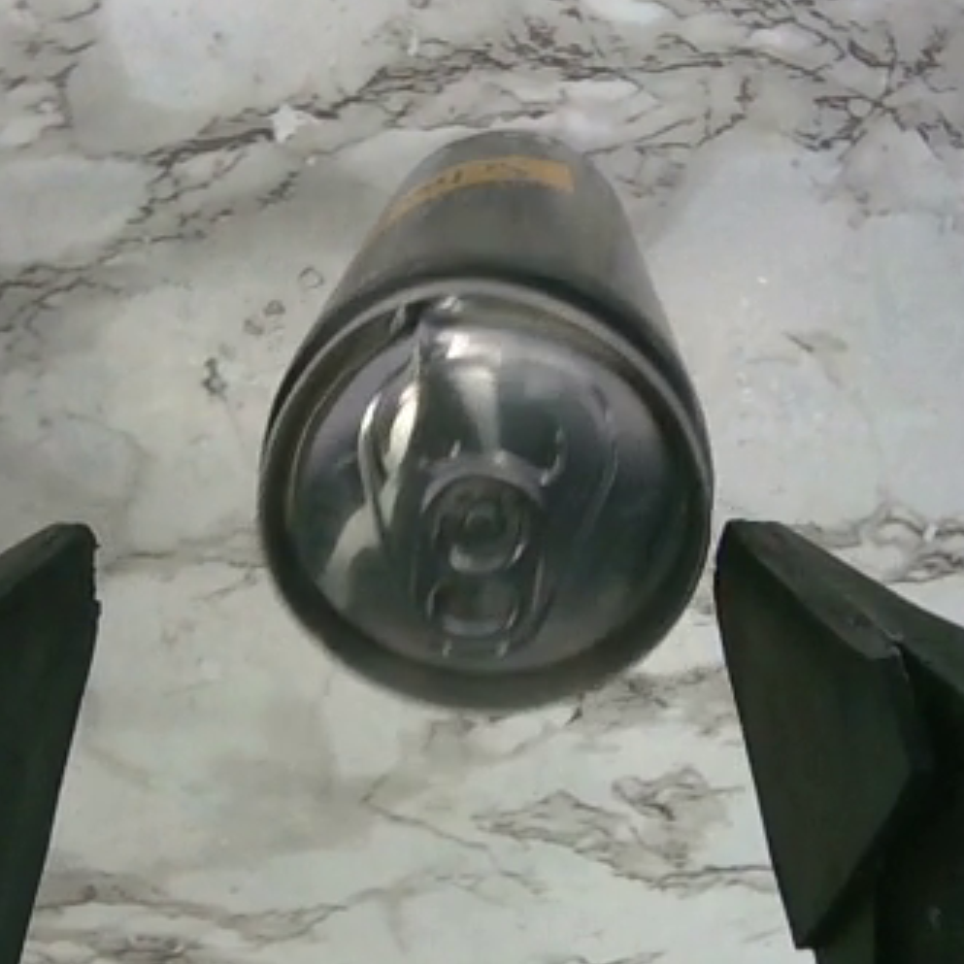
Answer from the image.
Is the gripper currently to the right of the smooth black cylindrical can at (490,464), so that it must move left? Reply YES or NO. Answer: NO
